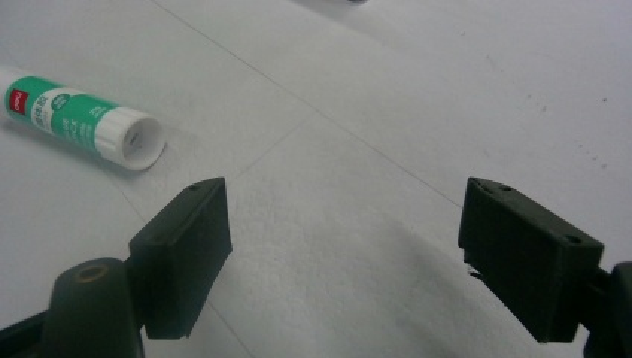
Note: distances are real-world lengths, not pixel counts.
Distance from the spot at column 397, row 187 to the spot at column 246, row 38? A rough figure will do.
13 centimeters
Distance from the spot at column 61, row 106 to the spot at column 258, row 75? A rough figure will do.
9 centimeters
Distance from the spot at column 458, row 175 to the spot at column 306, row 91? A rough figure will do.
9 centimeters
